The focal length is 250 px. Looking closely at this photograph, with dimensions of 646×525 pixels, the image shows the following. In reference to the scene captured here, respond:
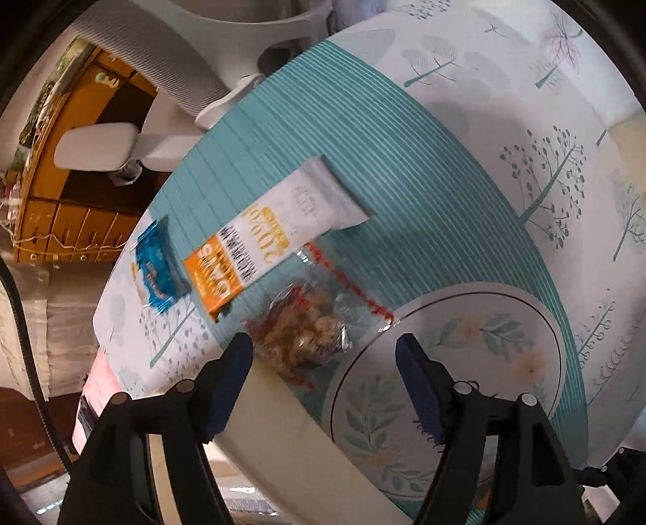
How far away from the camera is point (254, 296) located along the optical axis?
0.542 feet

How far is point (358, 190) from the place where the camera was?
0.147 metres

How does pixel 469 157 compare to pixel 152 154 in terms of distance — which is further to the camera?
pixel 152 154

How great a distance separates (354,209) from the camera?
5.55 inches

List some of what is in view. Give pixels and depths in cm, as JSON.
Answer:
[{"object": "white office chair", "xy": [133, 133], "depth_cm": 19.2}, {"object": "orange-and-white oat bar", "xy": [279, 238], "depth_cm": 13.9}, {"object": "small blue snack packet", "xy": [156, 271], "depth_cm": 17.0}]

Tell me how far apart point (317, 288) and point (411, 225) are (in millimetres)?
69

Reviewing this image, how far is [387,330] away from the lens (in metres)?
0.146

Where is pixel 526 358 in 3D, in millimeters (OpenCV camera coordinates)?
(144, 60, 124)

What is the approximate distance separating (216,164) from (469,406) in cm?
21.1

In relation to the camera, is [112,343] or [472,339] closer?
[472,339]

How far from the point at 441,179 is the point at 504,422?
136 millimetres

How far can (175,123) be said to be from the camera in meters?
0.412

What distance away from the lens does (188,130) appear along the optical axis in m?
0.399

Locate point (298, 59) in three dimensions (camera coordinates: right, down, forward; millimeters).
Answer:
(-20, -180, 151)

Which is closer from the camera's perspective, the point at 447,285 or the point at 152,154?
the point at 447,285

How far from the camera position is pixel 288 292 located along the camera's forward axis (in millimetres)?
155

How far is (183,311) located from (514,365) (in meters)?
0.260

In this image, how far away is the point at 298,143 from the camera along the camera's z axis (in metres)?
0.154
